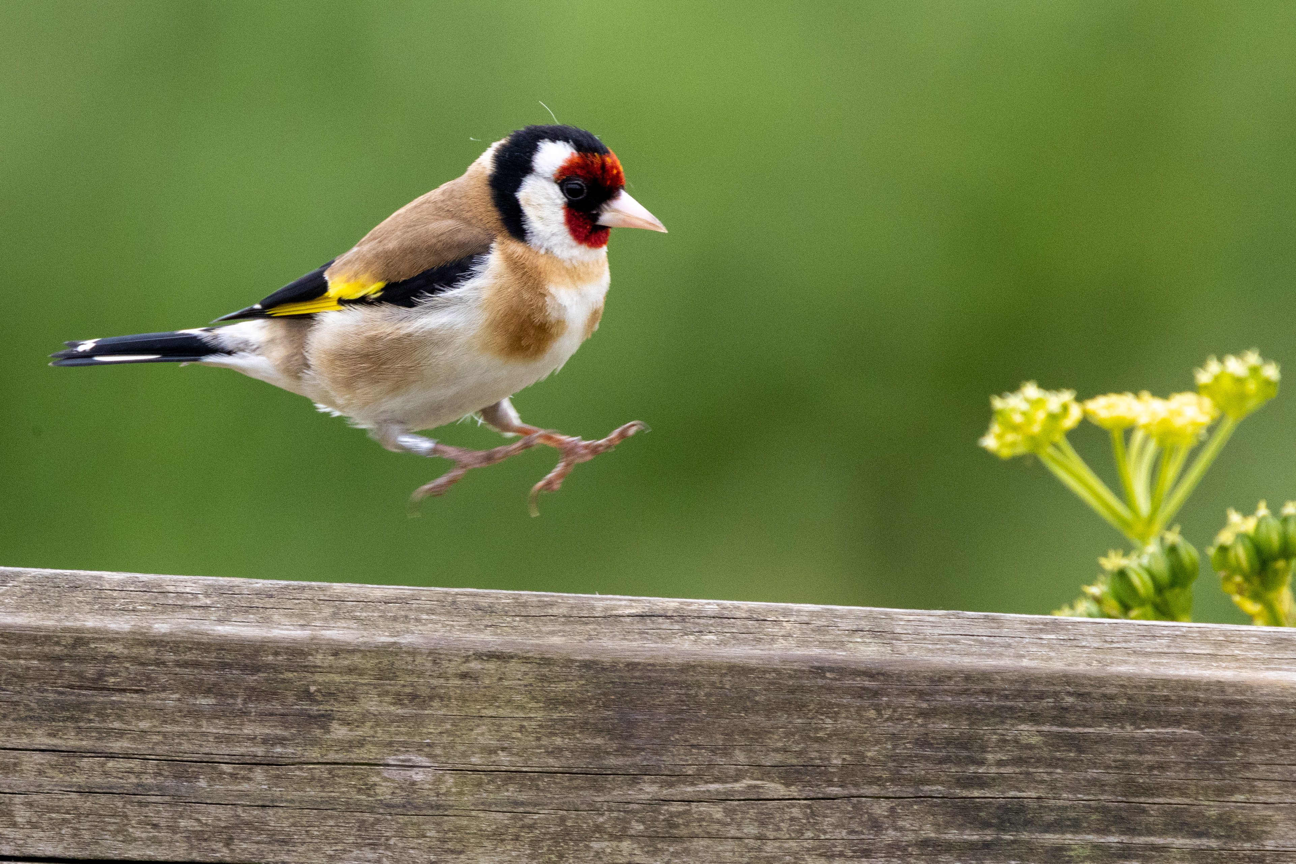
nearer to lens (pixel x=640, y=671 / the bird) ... pixel x=640, y=671
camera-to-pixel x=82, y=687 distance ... 0.290 meters
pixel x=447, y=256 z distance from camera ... 0.398 meters
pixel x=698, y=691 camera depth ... 0.295 meters
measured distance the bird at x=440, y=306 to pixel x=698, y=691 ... 0.125 meters
